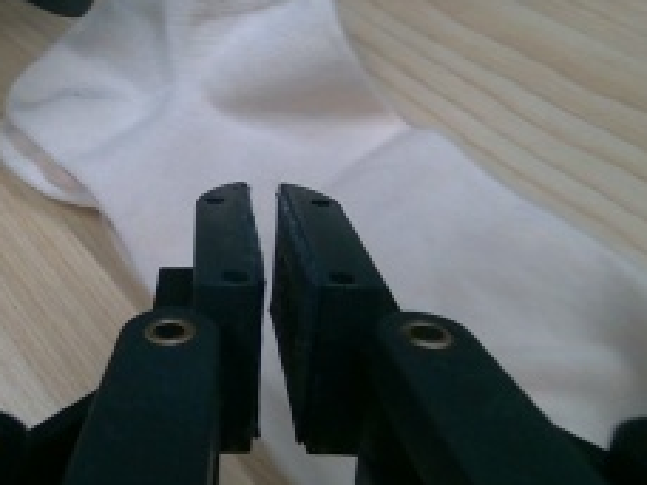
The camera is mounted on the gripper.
Prompt: How much more remote from the camera is pixel <336, 148> than pixel <384, 327>?
(A) 1 cm
(B) 8 cm
(C) 5 cm
(D) 2 cm
Response: B

Prompt: How much more remote from the camera is pixel <319, 171> than pixel <583, 398>?
(A) 18 cm
(B) 4 cm
(C) 9 cm
Response: B

Prompt: Pick the farther one: pixel <378, 160> or pixel <515, 97>.
(A) pixel <378, 160>
(B) pixel <515, 97>
Response: B

Prompt: Could you check if the sock at <251, 117> is closer to the camera than 20 cm?
(A) No
(B) Yes
Response: B

Prompt: distance from camera to pixel <469, 146>?
(A) 17 cm
(B) 34 cm
Response: A

